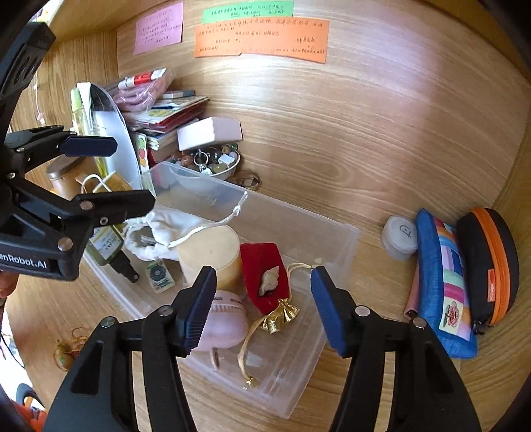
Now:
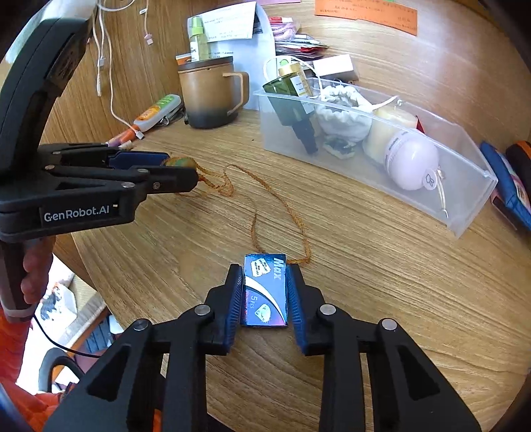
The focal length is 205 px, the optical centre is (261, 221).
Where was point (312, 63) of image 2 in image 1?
[176, 133]
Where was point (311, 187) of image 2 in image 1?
hidden
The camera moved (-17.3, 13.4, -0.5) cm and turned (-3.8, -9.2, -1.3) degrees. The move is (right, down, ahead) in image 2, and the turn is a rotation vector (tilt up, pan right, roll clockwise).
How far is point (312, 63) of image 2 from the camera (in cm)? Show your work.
In image 1: (176, 133)
Lens distortion: too large to triangulate
Depth ~ 28.5 cm
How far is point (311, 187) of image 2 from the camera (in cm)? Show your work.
In image 1: hidden, so can't triangulate
Depth ~ 19.1 cm
